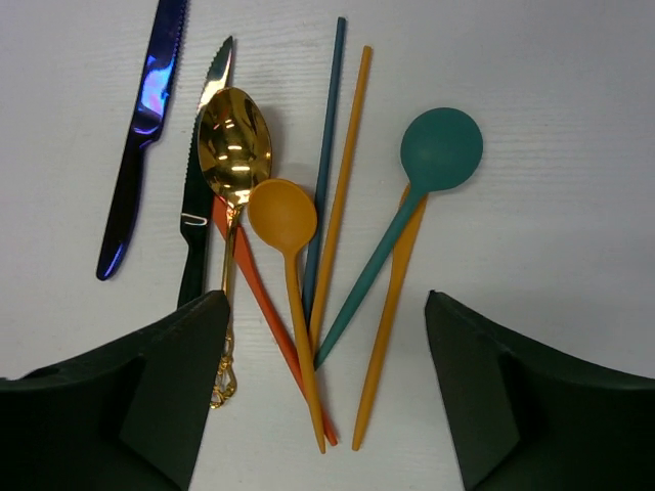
the orange spoon at <244, 258> side relative to gripper (left/right): left
left or right from the jaws to the black knife at <199, 196>: left
the teal spoon at <442, 140> depth along approach from fingertips: 9.5 cm
